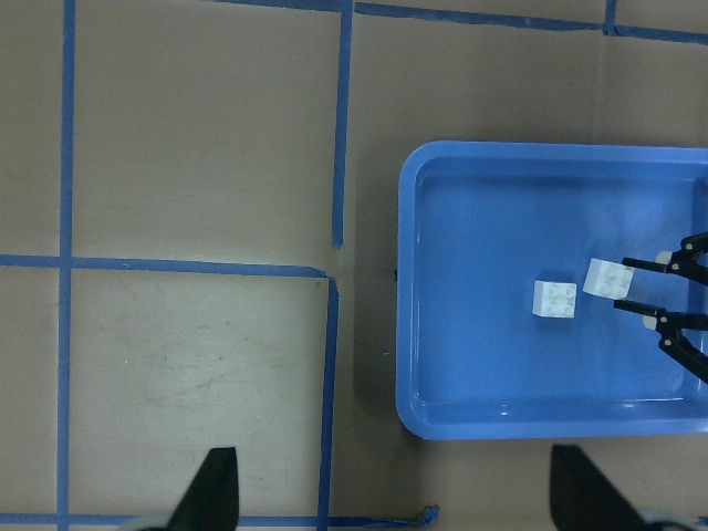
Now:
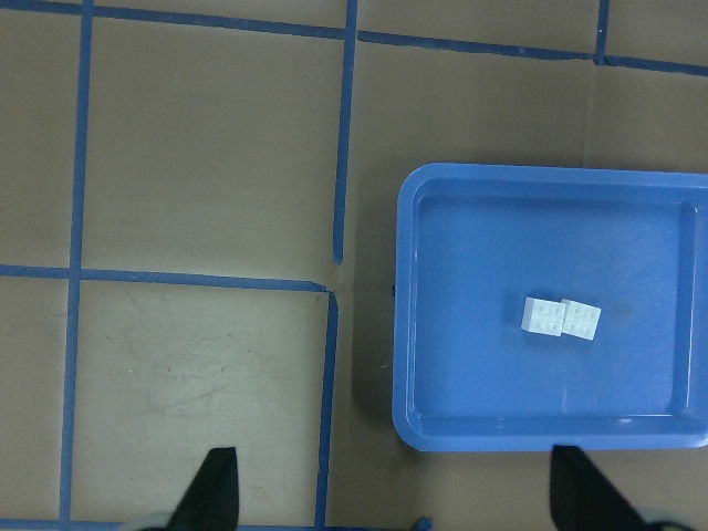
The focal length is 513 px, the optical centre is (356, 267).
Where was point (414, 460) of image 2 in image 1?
[418, 448]
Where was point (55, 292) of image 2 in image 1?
[46, 281]
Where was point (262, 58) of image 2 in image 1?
[255, 32]
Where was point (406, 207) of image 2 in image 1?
[408, 188]
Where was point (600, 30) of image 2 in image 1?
[609, 2]
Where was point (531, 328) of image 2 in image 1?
[542, 311]
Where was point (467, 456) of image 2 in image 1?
[473, 443]
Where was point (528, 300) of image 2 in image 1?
[537, 283]
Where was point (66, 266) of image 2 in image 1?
[56, 254]
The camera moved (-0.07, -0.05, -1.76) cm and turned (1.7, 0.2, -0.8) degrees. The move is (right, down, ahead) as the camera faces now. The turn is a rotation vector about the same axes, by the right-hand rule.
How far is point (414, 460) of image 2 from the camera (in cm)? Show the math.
Match in image 1: (418, 448)
Lens distortion: small
Corrected for the turn = (418, 448) rotated by (-1.7, -0.2, 0.8) degrees = (414, 466)
Parallax in y = 466 - 460 = 6 px, too small to triangulate
Depth by eye ≈ 50.7 cm
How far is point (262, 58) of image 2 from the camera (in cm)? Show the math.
Match in image 1: (255, 32)
Lens distortion: small
Corrected for the turn = (255, 32) rotated by (-1.7, -0.2, 0.8) degrees = (258, 49)
Parallax in y = 49 - 58 = -9 px, too small to triangulate
Depth by eye ≈ 48.0 cm
